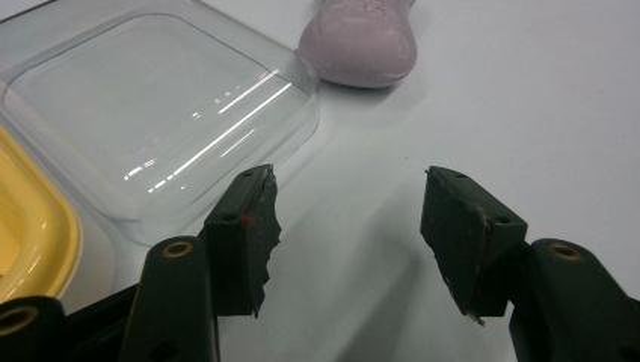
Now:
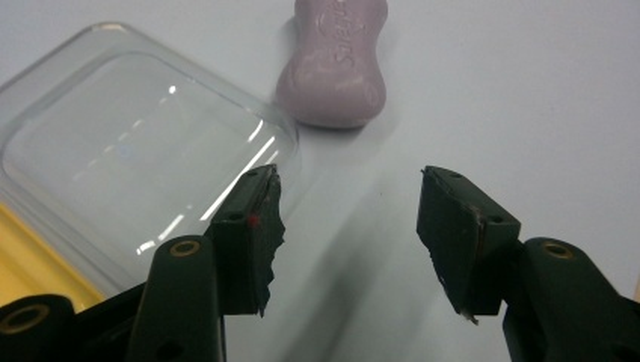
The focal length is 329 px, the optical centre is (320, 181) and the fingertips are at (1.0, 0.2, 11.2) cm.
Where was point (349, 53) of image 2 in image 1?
[380, 5]
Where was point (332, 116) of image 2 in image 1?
[358, 71]
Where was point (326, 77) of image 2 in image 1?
[355, 26]
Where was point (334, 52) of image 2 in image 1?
[364, 3]
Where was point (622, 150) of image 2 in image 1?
out of view
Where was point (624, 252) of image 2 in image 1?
out of view
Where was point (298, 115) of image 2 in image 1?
[321, 67]
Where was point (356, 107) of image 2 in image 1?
[385, 62]
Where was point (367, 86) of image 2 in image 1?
[398, 38]
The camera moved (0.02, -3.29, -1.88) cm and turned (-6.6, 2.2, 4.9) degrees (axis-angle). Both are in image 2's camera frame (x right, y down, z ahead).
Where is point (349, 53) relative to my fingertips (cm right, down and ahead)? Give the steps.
Same point in image 1: (380, 5)
Lens distortion: small
Corrected for the turn = (380, 5) rotated by (6.6, -2.2, -4.9) degrees = (353, -50)
Parallax in y = -50 - 53 = -103 px
Pixels from centre = -50 - 181 = -231 px
Depth = (focal length * move down - pixels from centre * move ahead) / parallax = (329 * (-3.29) - (-231) * (-1.88)) / (-103) = (-1082.41 - 434.28) / (-103) = -1516.69 / (-103) = 14.7 cm
Right of the camera = (x - centre x) * depth / focal length = (349 - 320) * 14.7 / 329 = 1.3 cm
Down from the camera = (y - centre y) * depth / focal length = (53 - 181) * 14.7 / 329 = -5.7 cm
Offset = (right, down, depth) - fingertips = (1.3, -5.7, 14.7) - (1.0, 0.2, 11.2) = (0.3, -5.9, 3.5) cm
If I closed now, would that point be between the fingertips? no
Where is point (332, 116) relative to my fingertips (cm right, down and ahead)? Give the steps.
Same point in image 1: (358, 71)
Lens distortion: small
Corrected for the turn = (358, 71) rotated by (6.6, -2.2, -4.9) degrees = (335, 25)
Parallax in y = 25 - 116 = -91 px
Pixels from centre = 25 - 181 = -156 px
Depth = (focal length * move down - pixels from centre * move ahead) / parallax = (329 * (-3.29) - (-156) * (-1.88)) / (-91) = (-1082.41 - 293.28) / (-91) = -1375.69 / (-91) = 15.1 cm
Right of the camera = (x - centre x) * depth / focal length = (332 - 320) * 15.1 / 329 = 0.6 cm
Down from the camera = (y - centre y) * depth / focal length = (116 - 181) * 15.1 / 329 = -3.0 cm
Offset = (right, down, depth) - fingertips = (0.6, -3.0, 15.1) - (1.0, 0.2, 11.2) = (-0.4, -3.2, 3.9) cm
If I closed now, would that point be between the fingertips? no
